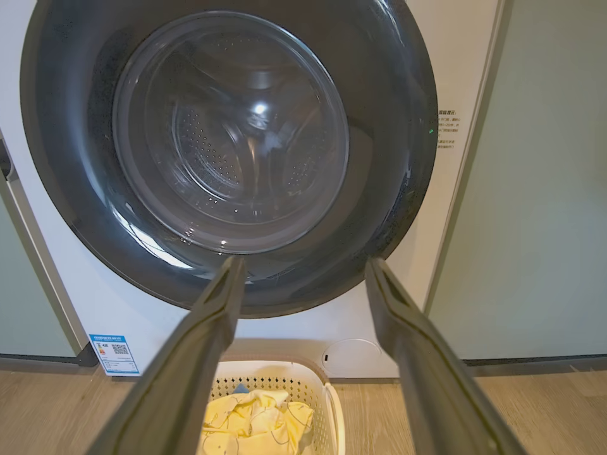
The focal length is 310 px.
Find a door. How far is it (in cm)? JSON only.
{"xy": [305, 260], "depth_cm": 43.8}
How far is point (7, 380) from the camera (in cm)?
63.6
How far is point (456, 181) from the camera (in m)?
0.411
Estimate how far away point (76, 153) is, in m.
0.376
